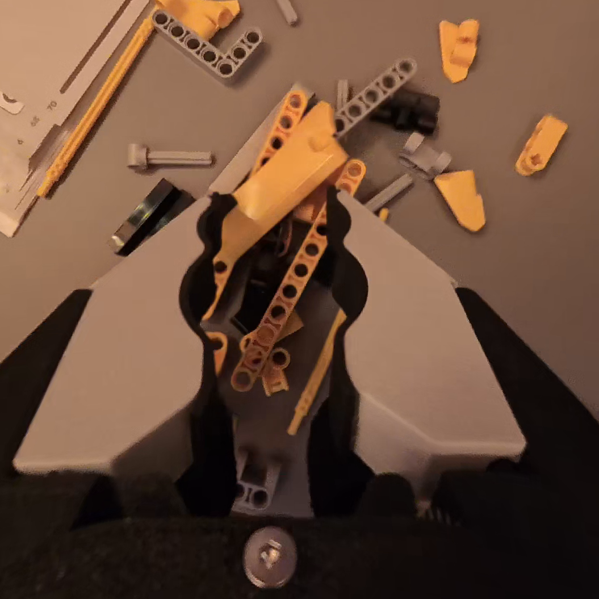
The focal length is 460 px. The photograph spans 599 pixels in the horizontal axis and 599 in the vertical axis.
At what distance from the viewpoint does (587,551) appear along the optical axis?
0.197 ft

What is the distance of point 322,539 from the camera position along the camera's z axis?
2.19 inches

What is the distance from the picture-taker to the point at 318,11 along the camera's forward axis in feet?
0.547

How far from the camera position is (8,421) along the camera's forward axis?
0.069 metres

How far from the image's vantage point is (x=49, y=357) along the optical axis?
0.078 metres

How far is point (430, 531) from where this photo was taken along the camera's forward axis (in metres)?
0.057

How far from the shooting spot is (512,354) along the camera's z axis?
8.3cm

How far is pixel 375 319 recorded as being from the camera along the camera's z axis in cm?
8.9
